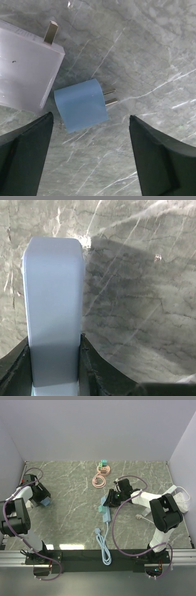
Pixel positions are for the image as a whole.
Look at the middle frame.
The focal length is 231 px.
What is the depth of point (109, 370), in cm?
8.9
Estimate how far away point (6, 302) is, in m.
0.24
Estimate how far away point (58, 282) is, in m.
0.10
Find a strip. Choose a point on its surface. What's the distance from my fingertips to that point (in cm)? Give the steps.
Where the fingertips would meet: pixel (56, 341), depth ≈ 14.9 cm
Strip: pixel (53, 291), depth ≈ 10.3 cm
Ahead = object depth − fingertip depth = 10.3 − 14.9 = -4.6 cm
Right of the fingertips ≈ 0.0 cm
Down from the fingertips ≈ -2.8 cm
Straight-line distance = √(ahead² + right² + down²) = √((-4.6)² + 0.0² + (-2.8)²) = 5.4 cm
